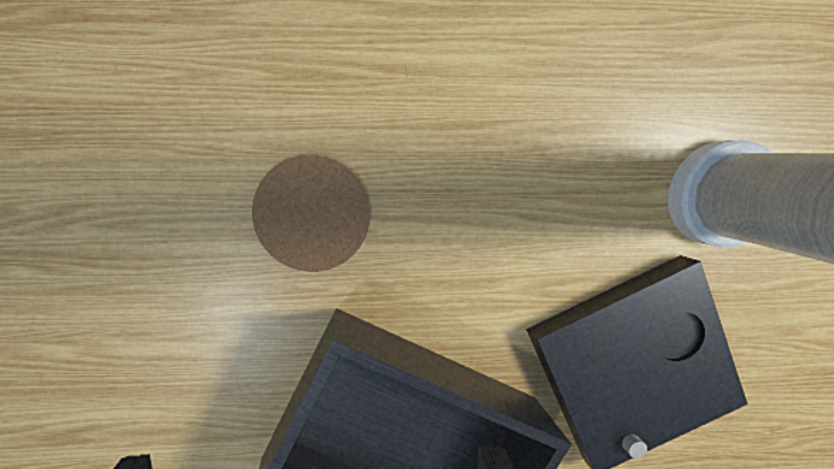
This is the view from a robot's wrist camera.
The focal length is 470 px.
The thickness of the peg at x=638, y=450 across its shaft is 1.6cm.
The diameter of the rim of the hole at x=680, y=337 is 4.5cm.
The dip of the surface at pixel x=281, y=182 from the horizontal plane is 0 deg.
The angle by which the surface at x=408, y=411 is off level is 0 deg.
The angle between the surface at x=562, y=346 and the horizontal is 0 deg.
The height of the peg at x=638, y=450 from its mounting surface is 1.2cm.
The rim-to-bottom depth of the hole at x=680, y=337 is 0.6cm.
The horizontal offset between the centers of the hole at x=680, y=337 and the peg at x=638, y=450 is 10.6cm.
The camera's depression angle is 78 deg.
